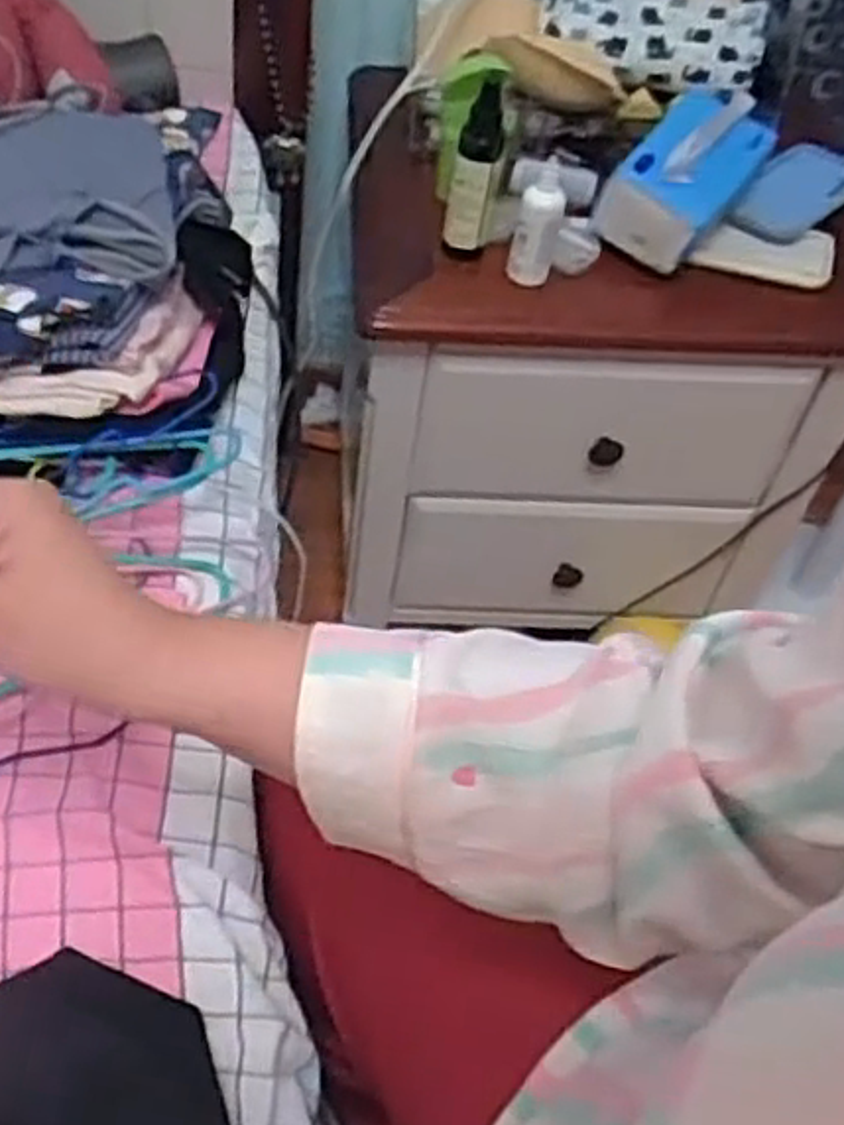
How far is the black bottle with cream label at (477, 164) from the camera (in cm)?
96.4
